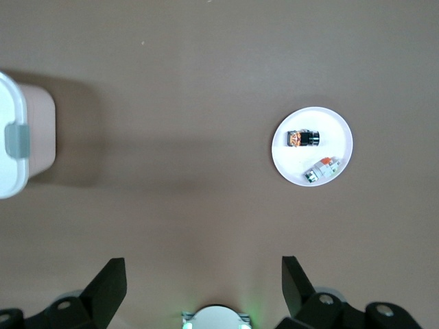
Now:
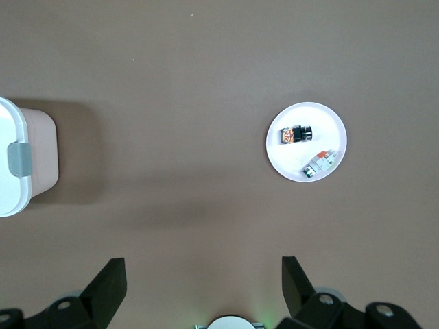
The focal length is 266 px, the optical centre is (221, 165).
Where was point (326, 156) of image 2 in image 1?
[331, 163]
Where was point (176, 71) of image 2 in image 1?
[187, 60]
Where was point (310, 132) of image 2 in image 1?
[317, 138]
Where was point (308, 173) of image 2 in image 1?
[310, 177]
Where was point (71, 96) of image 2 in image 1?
[73, 74]
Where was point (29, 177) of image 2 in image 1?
[26, 160]
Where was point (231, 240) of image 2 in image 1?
[226, 235]
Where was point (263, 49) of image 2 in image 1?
[279, 46]
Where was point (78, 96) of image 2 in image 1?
[81, 75]
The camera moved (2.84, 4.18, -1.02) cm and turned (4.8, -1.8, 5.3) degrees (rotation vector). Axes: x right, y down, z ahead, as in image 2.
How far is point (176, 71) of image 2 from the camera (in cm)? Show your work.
In image 1: (187, 60)
Lens distortion: small
Without the rotation = (187, 60) rotated by (-4.8, 1.8, -5.3) degrees = (188, 88)
Shift in y = 88 − 71 = 17 px
Pixels from centre = 88 − 165 = -77 px
Depth = (focal length × move down − pixels from centre × move ahead) ÷ shift = (266 × 4.18 − (-77) × (-1.02)) ÷ 17 = (1111.88 − 78.54) ÷ 17 = 1033.34 ÷ 17 = 60.8 cm
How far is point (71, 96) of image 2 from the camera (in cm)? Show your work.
In image 1: (73, 74)
Lens distortion: small
Without the rotation = (73, 74) rotated by (-4.8, 1.8, -5.3) degrees = (80, 113)
Shift in y = 113 − 96 = 17 px
Pixels from centre = 113 − 165 = -52 px
Depth = (focal length × move down − pixels from centre × move ahead) ÷ shift = (266 × 4.18 − (-52) × (-1.02)) ÷ 17 = (1111.88 − 53.04) ÷ 17 = 1058.84 ÷ 17 = 62.3 cm
